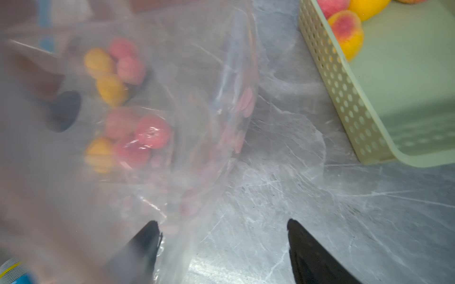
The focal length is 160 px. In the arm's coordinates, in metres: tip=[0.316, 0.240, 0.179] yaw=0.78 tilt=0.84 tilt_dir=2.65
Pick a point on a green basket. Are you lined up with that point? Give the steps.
Green basket: at (392, 90)
Spot straight below the gripper: (256, 210)
Offset right in the picture ≈ 0.205 m
Offset up in the picture ≈ 0.157 m
Picture right, in the arm's axes = (cos(yaw), sin(yaw)) = (cos(0.78), sin(0.78)) = (0.711, 0.703)
Picture up, in the arm's axes = (-sin(yaw), cos(yaw)) = (-0.703, 0.711)
Move = offset right × picture right + offset up × picture up = 0.205 × (0.711, 0.703) + 0.157 × (-0.703, 0.711) = (0.035, 0.256) m
Target = tip + move = (0.316, 0.240) + (0.035, 0.256) = (0.351, 0.496) m
Length of the move = √(0.035² + 0.256²) = 0.258 m
Lined up (within 0.02 m)? 0.258 ≥ 0.02, so no
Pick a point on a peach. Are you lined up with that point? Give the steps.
Peach: at (345, 22)
Spot straight below the gripper: (256, 210)
Offset right in the picture ≈ 0.142 m
Offset up in the picture ≈ 0.233 m
Picture right, in the arm's axes = (cos(yaw), sin(yaw)) = (cos(0.78), sin(0.78)) = (0.711, 0.703)
Picture up, in the arm's axes = (-sin(yaw), cos(yaw)) = (-0.703, 0.711)
Move = offset right × picture right + offset up × picture up = 0.142 × (0.711, 0.703) + 0.233 × (-0.703, 0.711) = (-0.063, 0.265) m
Target = tip + move = (0.316, 0.240) + (-0.063, 0.265) = (0.253, 0.505) m
Length of the move = √((-0.063)² + 0.265²) = 0.272 m
Lined up (within 0.02 m)? 0.272 ≥ 0.02, so no
